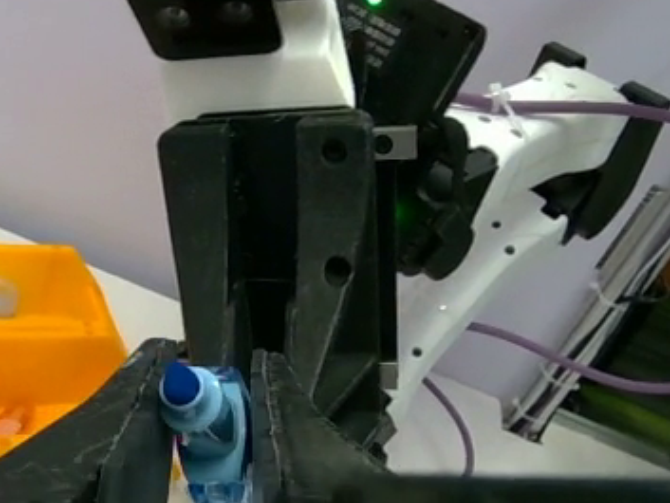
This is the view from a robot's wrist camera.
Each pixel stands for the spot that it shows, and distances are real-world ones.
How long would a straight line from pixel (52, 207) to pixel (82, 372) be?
29.8 cm.
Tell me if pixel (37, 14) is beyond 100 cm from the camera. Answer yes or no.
No.
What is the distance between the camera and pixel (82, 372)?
59.6 cm.
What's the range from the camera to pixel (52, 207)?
82.6 cm.
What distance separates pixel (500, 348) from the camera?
87.2 cm.
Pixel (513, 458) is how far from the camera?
82.3 cm.
